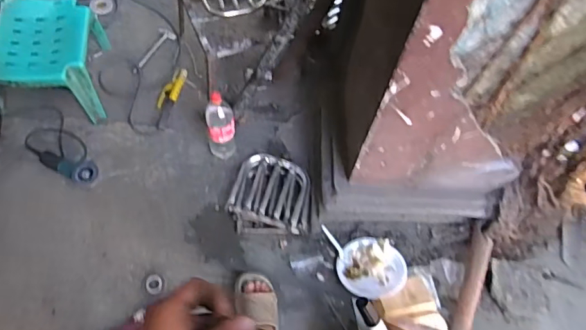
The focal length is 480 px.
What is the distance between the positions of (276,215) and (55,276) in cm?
77.1

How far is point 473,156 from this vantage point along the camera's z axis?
1.352 metres

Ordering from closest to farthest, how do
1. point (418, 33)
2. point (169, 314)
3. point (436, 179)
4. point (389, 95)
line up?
point (169, 314) < point (418, 33) < point (389, 95) < point (436, 179)

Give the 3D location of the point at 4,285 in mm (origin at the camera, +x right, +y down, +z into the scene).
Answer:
(-957, 398, 1494)

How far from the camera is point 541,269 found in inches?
66.34

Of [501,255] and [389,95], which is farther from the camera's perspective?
[501,255]

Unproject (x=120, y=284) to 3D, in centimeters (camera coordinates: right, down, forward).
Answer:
(-57.1, 39.2, 152.8)

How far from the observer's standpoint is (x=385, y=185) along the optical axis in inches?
60.62

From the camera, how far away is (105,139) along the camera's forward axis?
1779 millimetres

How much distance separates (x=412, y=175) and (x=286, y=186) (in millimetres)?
450

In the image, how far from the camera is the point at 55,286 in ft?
4.975

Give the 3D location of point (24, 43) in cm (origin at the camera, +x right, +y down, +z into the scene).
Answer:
(-97.8, -44.2, 164.6)

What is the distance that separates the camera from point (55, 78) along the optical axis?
1562 millimetres

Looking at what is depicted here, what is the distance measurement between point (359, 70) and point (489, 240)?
2.255 ft

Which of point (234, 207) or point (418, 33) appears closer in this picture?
point (418, 33)

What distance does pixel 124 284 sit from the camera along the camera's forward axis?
60.32 inches

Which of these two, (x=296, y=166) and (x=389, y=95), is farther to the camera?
(x=296, y=166)

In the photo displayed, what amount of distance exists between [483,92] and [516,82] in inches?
2.64

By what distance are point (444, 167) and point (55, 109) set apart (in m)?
1.423

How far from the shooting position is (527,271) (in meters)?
1.665

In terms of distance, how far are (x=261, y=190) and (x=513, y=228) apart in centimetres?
82.9

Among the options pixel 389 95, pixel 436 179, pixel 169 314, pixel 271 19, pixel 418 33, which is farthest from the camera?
pixel 271 19

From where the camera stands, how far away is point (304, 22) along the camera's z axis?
5.604 feet
